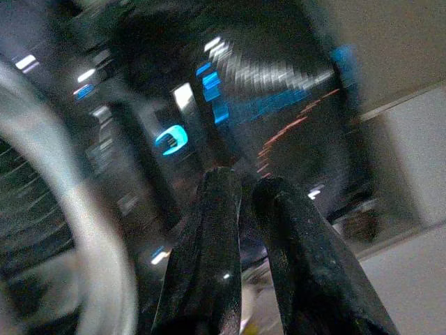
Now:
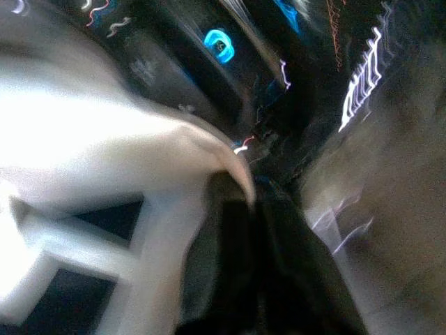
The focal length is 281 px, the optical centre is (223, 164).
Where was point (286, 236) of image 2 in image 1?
on the gripper
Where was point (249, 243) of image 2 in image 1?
on the gripper
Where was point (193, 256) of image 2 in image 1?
on the gripper
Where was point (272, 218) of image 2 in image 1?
on the gripper
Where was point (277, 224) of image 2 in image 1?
on the gripper
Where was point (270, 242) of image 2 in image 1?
on the gripper
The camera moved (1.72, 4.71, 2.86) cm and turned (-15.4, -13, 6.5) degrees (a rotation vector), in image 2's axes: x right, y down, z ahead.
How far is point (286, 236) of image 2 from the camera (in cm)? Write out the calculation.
Match in image 1: it moves with the camera, so can't triangulate
Depth ≈ 6.4 cm
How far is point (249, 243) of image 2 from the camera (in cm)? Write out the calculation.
Match in image 1: it moves with the camera, so can't triangulate
Depth ≈ 6.5 cm
